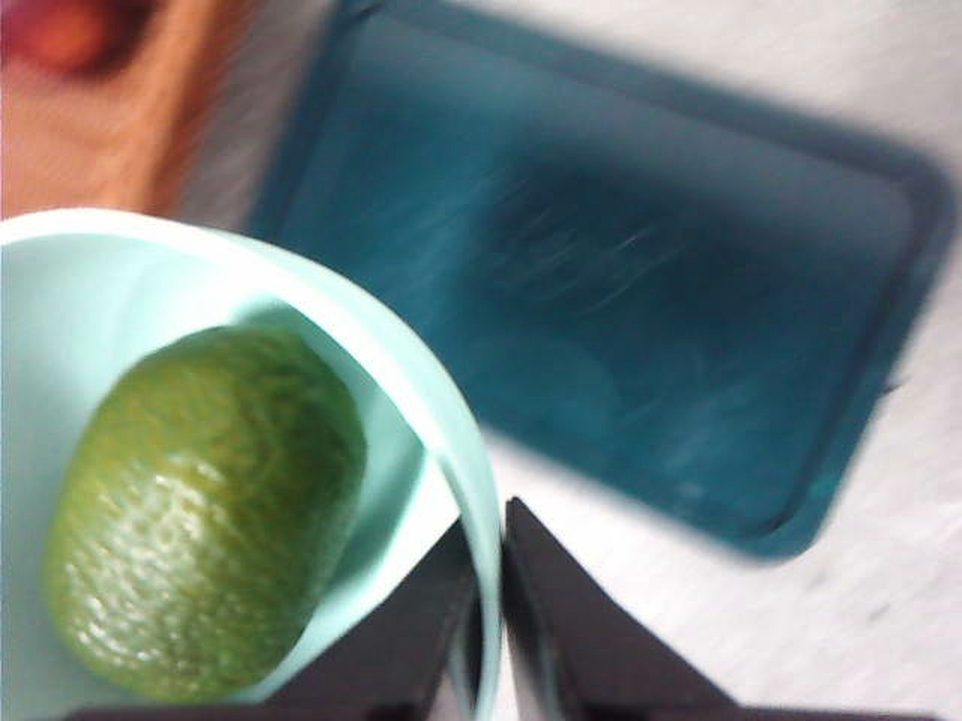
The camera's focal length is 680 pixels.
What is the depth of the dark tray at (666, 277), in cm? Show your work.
True span ≈ 26.1 cm
Edges: (289, 129), (888, 375)
Span in pixels = √((888 − 289)² + (375 − 129)²) = 648 px
Depth = focal length × true span / span in pixels = 680 × 26.1 / 648 = 27.4 cm
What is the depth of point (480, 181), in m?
0.283
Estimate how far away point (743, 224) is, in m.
0.261
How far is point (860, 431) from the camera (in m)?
0.251
